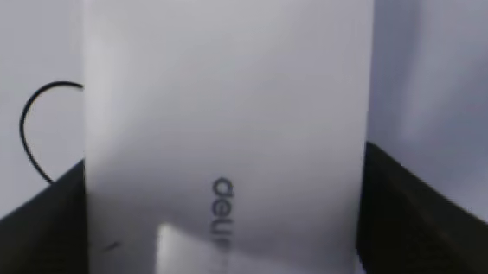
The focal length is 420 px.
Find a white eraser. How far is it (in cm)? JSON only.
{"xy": [228, 21], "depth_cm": 9.2}
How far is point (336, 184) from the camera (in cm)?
9.8
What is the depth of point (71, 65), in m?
0.15
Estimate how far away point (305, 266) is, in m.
0.10
